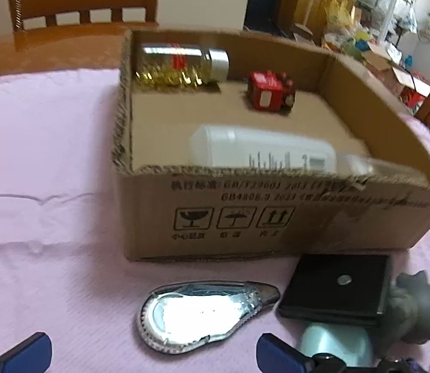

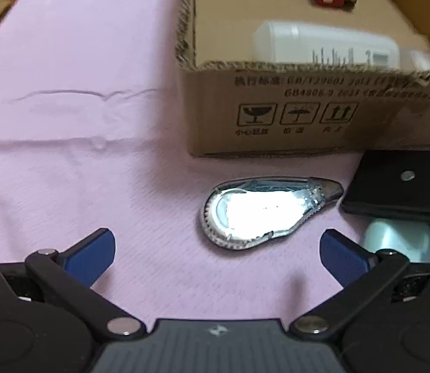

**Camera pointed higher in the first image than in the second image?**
Yes.

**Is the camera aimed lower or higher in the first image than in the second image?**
Higher.

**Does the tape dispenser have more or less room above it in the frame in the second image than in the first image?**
Less.

